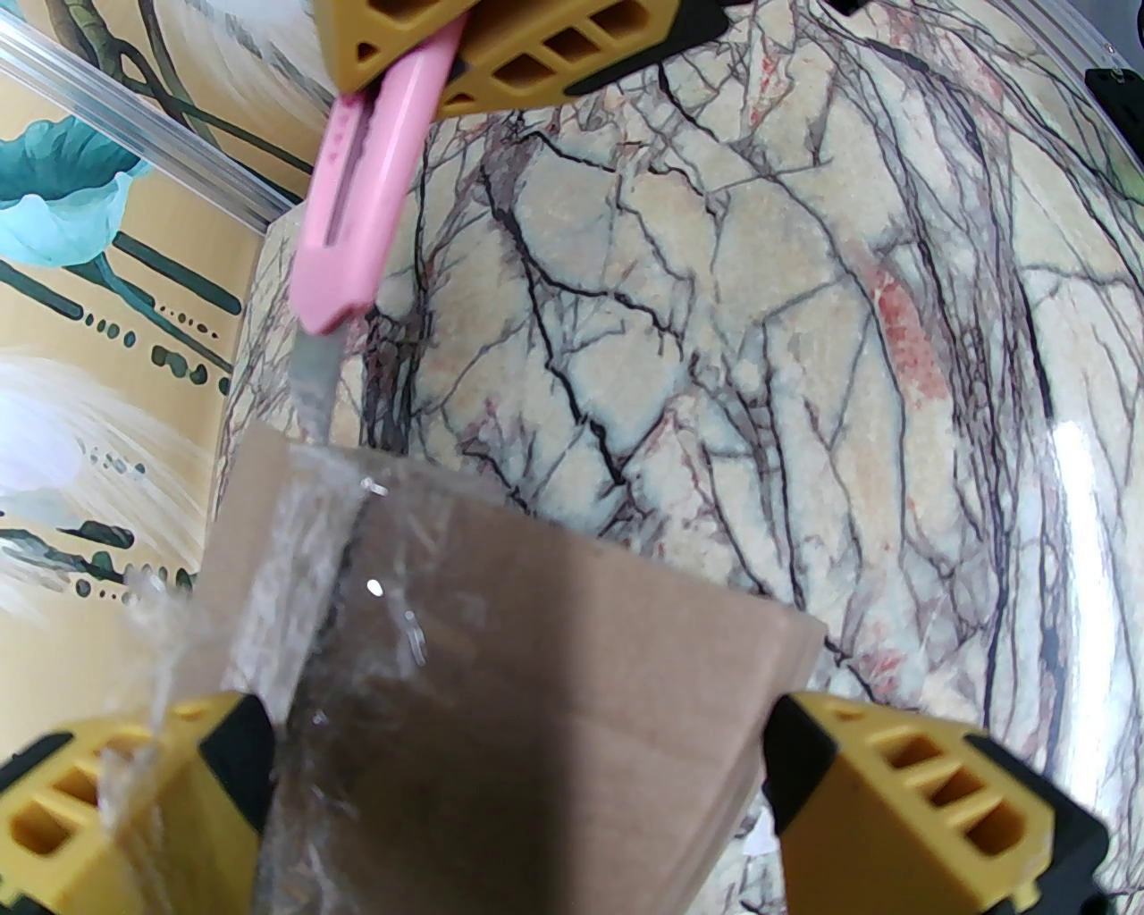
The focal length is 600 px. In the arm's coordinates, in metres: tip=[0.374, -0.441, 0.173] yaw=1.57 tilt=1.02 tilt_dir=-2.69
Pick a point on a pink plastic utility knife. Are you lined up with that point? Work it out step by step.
Pink plastic utility knife: pixel (356, 207)
Spot straight below the gripper: (721, 678)
Gap right in the picture ≈ -0.004 m
Gap up in the picture ≈ 0.083 m
Picture right, in the arm's axes = (cos(yaw), sin(yaw)) = (cos(1.57), sin(1.57)) = (0.001, 1.000)
Picture up, in the arm's axes = (-sin(yaw), cos(yaw)) = (-1.000, 0.001)
Move = gap right * picture right + gap up * picture up = -0.004 * (0.001, 1.000) + 0.083 * (-1.000, 0.001) = (-0.083, -0.004) m
New position = tip + move = (0.374, -0.441) + (-0.083, -0.004) = (0.291, -0.445) m
Length of the move = sqrt((-0.083)^2 + (-0.004)^2) = 0.083 m
Lined up (within 0.02 m)? 0.083 >= 0.02, so no
